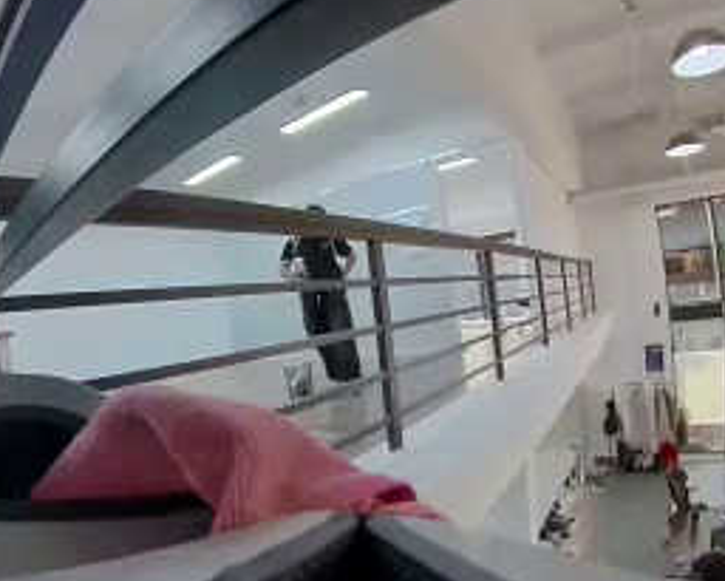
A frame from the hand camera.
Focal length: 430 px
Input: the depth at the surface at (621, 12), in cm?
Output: 327.0 cm.
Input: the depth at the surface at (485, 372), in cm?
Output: 250.8 cm.
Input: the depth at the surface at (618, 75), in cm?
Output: 432.7 cm.
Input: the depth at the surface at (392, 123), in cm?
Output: 490.8 cm.
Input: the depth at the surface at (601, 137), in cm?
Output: 606.0 cm.
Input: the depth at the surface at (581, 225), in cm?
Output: 642.1 cm.
